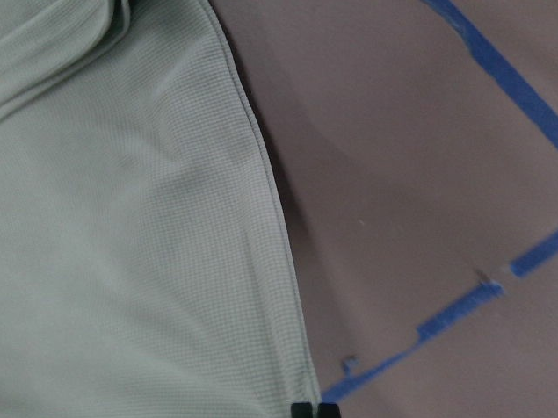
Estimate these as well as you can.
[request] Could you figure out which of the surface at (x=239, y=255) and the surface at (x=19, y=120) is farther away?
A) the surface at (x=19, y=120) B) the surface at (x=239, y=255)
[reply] A)
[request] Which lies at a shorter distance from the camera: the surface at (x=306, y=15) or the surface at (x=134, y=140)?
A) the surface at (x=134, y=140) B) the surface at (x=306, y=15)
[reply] B)
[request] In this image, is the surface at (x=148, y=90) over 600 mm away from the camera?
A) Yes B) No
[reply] B)
